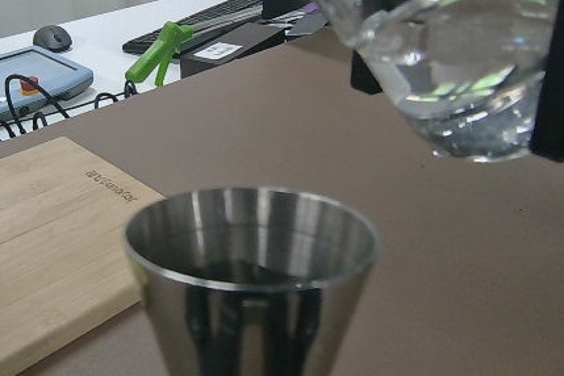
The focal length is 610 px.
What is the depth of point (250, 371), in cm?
12.4
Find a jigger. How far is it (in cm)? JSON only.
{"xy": [250, 274], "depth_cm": 15.5}
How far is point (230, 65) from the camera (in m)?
0.859
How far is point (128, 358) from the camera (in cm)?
38.2
